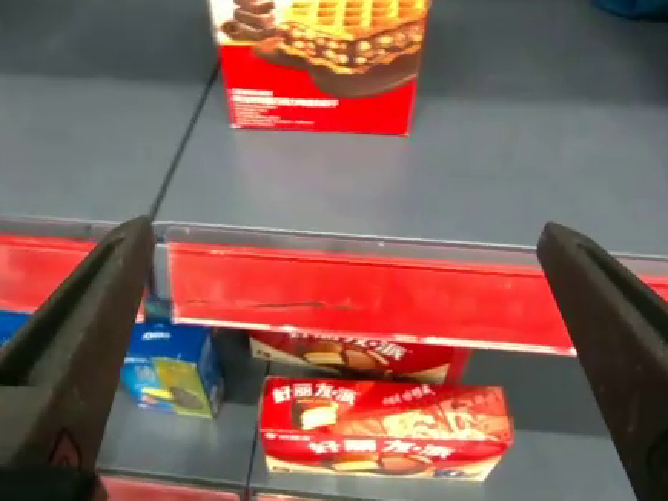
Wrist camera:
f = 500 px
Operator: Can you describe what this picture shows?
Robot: Two dark gripper fingers reach toward grey store shelves with a red front strip, holding red and blue snack boxes.
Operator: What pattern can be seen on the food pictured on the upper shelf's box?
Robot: A waffle grid
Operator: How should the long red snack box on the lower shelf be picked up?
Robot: Grip it gently across its narrow sides so the cardboard isn't crushed.
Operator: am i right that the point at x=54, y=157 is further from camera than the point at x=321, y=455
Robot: Nope.
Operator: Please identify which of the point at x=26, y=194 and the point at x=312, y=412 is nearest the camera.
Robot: The point at x=26, y=194.
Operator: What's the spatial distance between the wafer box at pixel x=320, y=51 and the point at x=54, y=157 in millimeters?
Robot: About 157 millimetres.
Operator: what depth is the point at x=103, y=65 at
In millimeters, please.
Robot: About 321 millimetres.
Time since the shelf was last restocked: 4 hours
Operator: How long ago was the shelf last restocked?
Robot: 4 hours ago
